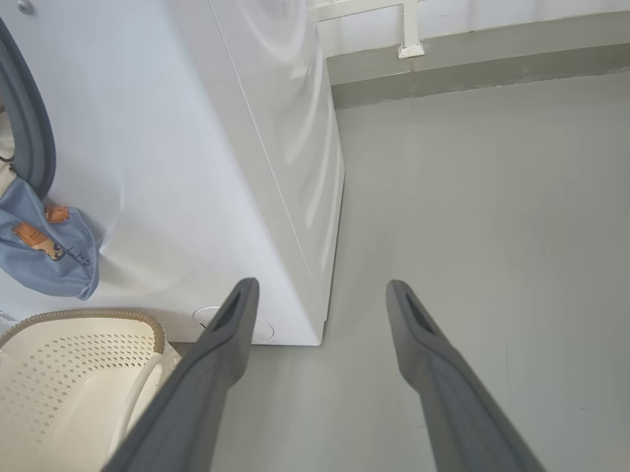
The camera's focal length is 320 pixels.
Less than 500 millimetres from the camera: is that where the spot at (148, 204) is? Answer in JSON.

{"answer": true}

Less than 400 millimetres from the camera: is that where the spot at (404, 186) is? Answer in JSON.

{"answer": false}

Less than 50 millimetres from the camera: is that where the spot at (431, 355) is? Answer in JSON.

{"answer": false}

